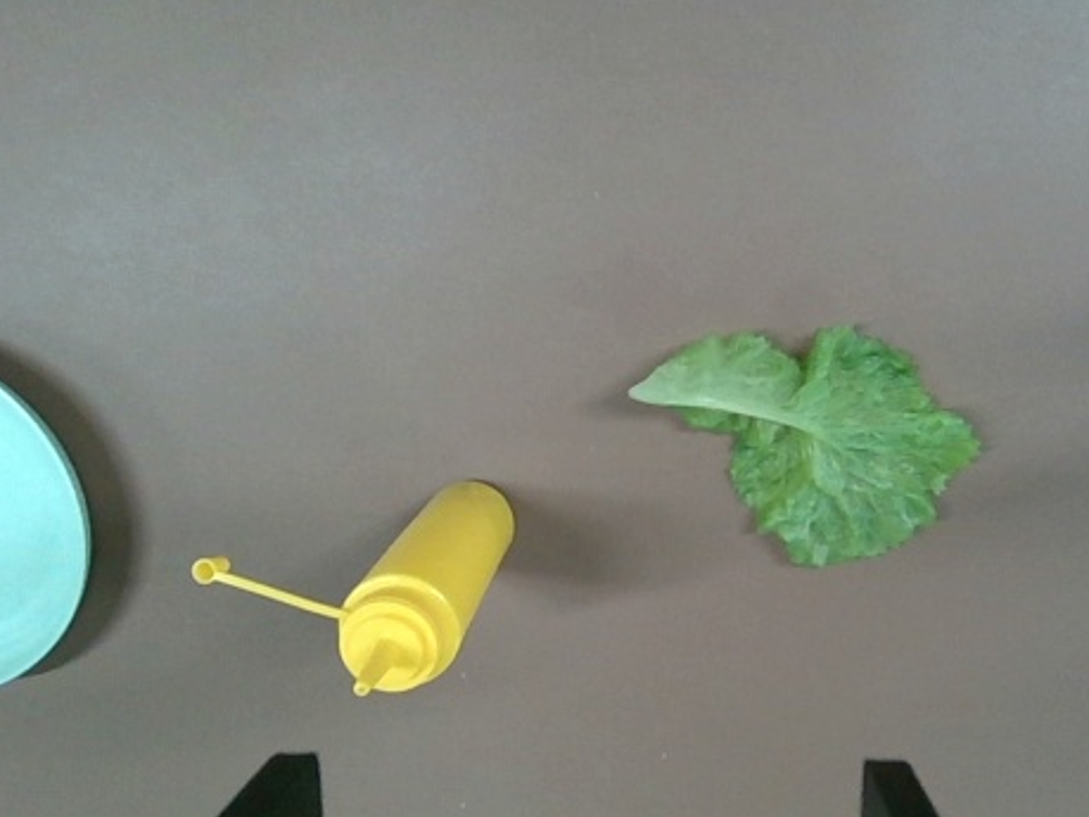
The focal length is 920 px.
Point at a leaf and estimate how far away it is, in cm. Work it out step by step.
Location: (848, 452)
Edge pixels: (732, 337), (916, 528)
Size in the image = sqrt((916 - 732)^2 + (528 - 337)^2) = 265 px
Real size: about 13.8 cm
Distance from the camera = focal length * real size / size in the image = 920 * 13.8 / 265 = 47.9 cm
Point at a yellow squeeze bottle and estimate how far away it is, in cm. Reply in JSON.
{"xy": [404, 618], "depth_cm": 34.7}
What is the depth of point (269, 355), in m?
0.471
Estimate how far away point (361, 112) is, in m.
0.442
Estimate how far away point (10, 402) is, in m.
0.458
